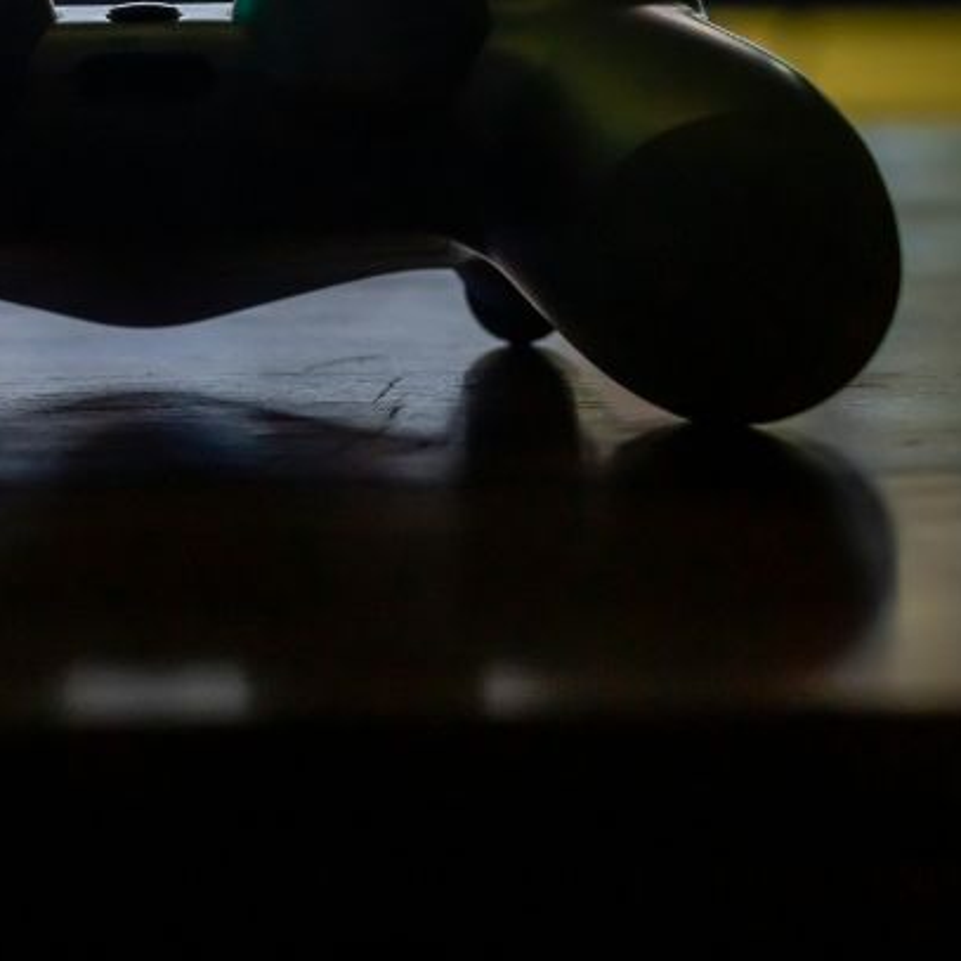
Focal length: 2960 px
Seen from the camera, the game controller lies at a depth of 32.8 centimeters.
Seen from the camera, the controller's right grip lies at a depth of 30.5 centimeters.
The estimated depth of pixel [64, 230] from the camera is 33.0 centimeters.
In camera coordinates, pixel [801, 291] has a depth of 30.4 centimeters.
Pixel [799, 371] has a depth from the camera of 30.4 centimeters.
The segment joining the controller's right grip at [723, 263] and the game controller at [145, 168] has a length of 6.4 centimeters.
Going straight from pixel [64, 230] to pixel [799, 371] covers 8.1 centimeters.
